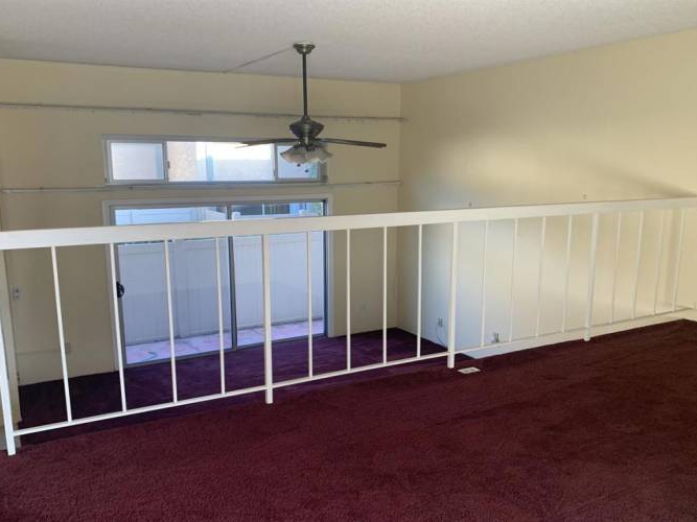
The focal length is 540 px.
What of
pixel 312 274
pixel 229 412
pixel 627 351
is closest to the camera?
pixel 229 412

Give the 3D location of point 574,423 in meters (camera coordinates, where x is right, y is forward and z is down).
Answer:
(0.98, 2.35, 0.70)

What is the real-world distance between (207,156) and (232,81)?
3.05 ft

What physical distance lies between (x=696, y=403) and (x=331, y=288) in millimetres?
5354

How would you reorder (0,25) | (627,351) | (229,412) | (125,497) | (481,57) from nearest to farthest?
(125,497), (229,412), (627,351), (0,25), (481,57)

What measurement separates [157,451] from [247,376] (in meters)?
4.19

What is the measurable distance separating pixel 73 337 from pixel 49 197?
1.56m

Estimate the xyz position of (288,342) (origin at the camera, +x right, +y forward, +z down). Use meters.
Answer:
(-0.81, 7.38, 1.12)

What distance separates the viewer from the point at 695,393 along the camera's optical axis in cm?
265

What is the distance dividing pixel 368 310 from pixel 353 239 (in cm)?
107

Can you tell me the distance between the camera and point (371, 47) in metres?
4.82

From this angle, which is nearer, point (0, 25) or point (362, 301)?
point (0, 25)

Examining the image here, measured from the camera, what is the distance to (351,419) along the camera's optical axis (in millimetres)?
2393

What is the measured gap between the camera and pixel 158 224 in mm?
2087

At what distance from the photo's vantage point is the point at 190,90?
245 inches

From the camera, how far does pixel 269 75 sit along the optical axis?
6576 millimetres

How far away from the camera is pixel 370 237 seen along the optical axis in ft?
25.4

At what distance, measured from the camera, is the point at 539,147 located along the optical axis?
17.9 ft

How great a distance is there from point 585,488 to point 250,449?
4.05 feet

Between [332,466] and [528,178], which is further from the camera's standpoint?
[528,178]

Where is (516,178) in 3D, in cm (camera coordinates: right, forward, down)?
(179, 578, -89)

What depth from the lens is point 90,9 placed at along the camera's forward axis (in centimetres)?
352

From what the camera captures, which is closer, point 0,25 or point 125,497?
point 125,497
